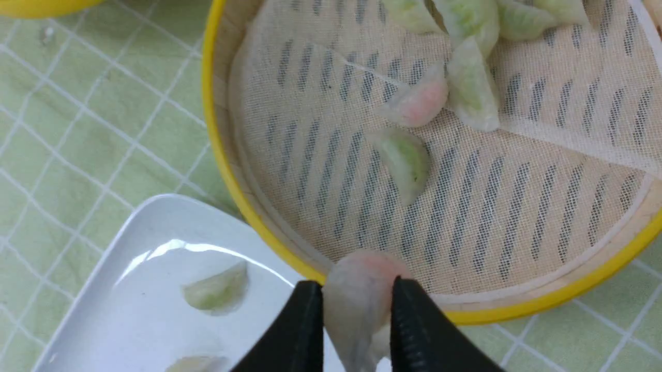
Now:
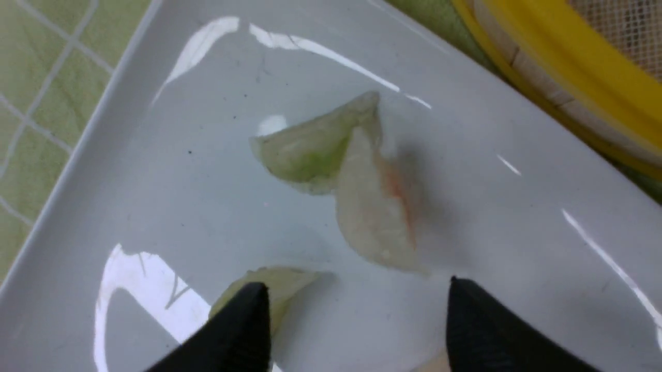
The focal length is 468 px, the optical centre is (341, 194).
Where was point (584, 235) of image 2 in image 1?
hidden
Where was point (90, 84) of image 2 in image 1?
[85, 258]
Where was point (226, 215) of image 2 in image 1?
[164, 331]
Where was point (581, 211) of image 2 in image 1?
hidden
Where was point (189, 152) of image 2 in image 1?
[144, 295]
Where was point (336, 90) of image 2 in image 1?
[223, 260]
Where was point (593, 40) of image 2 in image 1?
[292, 260]
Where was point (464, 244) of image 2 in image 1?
hidden
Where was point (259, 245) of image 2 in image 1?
[183, 347]
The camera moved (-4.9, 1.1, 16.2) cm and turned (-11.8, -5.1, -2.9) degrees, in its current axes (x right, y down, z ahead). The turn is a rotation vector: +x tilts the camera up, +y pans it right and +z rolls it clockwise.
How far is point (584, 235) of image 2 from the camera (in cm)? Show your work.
In image 1: hidden, so can't triangulate
Depth ~ 14.5 cm
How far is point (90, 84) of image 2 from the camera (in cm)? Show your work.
In image 1: (85, 258)
Lens distortion: small
With the camera's turn undone = (85, 258) rotated by (11.8, 5.1, 2.9) degrees = (137, 149)
Parallax in y = 149 - 84 = 65 px
Pixels from centre = 149 - 194 = -45 px
Depth = (focal length * move down - pixels from centre * move ahead) / parallax = (468 * 1.1 - (-45) * 16.2) / 65 = (514.8 - (-729)) / 65 = 1243.8 / 65 = 19.1 cm
